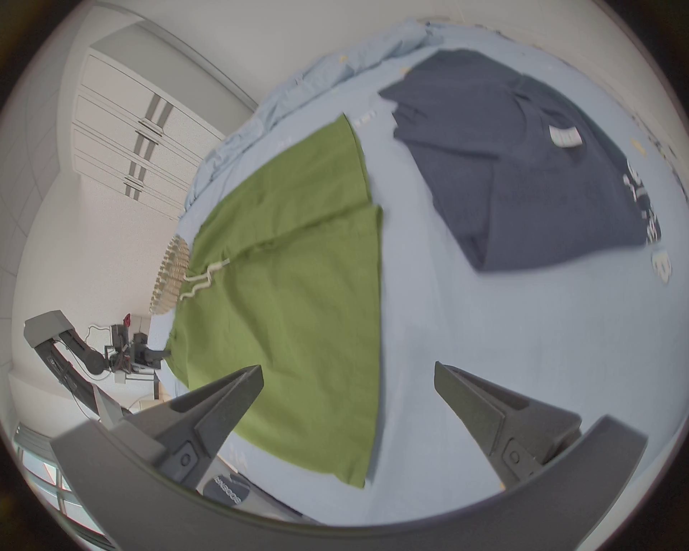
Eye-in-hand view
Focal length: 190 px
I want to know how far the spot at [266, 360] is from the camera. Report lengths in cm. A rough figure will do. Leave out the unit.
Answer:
19
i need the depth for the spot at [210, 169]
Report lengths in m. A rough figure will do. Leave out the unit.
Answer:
0.71
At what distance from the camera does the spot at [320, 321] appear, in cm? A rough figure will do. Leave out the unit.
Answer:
18
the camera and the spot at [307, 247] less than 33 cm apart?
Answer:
yep
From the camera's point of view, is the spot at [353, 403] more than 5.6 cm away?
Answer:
yep
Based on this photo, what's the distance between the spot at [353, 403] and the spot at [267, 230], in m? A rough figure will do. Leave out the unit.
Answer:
0.22
